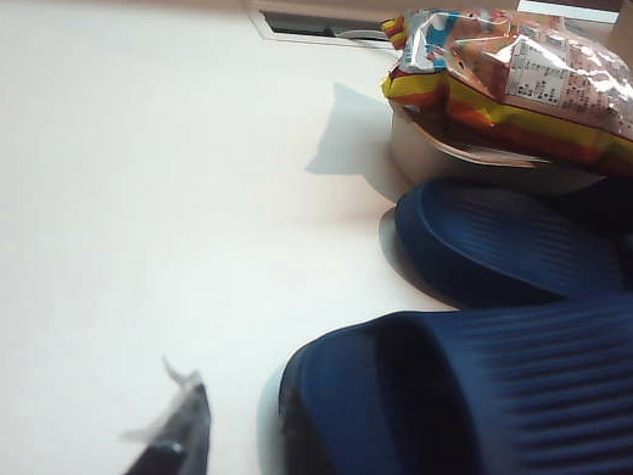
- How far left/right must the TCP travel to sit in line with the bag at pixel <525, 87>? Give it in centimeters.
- Right by 13.9 cm.
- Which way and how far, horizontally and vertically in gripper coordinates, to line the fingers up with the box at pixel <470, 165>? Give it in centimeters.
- Right by 11.2 cm, down by 7.3 cm.
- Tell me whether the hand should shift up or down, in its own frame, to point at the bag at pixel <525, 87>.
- Down.
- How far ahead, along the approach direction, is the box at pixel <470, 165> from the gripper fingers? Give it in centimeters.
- 23.6 cm.
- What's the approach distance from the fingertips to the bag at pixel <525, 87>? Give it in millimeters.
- 245 mm.
